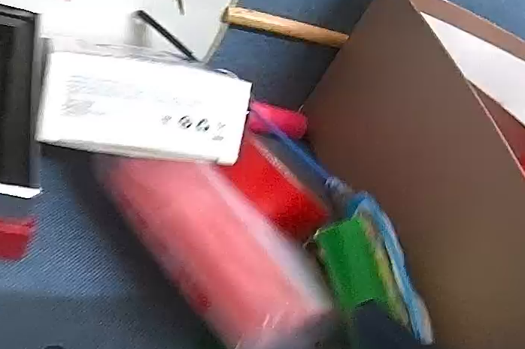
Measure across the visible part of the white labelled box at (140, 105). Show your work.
Actual size ≈ 7.9 cm
Opposite edges: (42, 93), (245, 119)
Size in the image = √((245 − 42)² + (119 − 93)²) = 205 px
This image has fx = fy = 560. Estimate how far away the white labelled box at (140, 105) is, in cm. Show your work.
Depth = focal length × actual size ÷ size in the image = 560 × 7.9 ÷ 205 = 21.6 cm
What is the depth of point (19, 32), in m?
0.244
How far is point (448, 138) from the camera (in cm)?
23.5
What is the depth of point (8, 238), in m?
0.194
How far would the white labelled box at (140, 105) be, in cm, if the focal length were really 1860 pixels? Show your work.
Depth = focal length × actual size ÷ size in the image = 1860 × 7.9 ÷ 205 = 71.7 cm
